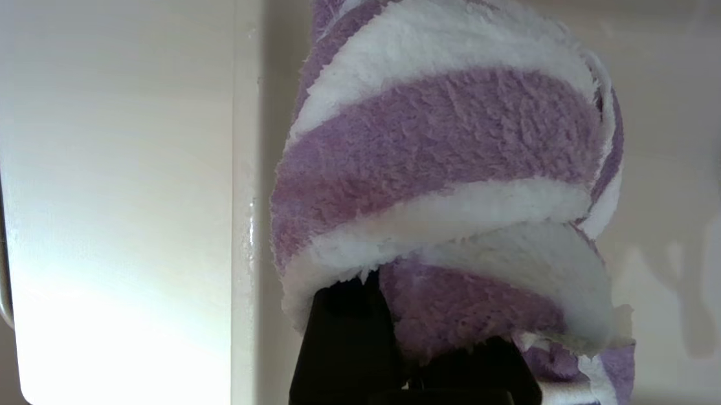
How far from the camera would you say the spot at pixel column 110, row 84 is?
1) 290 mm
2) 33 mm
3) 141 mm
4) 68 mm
1) 290 mm
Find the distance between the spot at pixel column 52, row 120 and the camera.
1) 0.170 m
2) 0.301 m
2) 0.301 m
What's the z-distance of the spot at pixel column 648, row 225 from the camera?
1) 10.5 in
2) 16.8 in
1) 10.5 in
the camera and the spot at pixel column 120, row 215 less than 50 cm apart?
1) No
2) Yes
2) Yes
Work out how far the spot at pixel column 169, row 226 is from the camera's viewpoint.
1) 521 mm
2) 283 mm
2) 283 mm
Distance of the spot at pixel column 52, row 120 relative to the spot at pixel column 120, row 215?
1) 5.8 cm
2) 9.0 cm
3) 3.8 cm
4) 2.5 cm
2) 9.0 cm
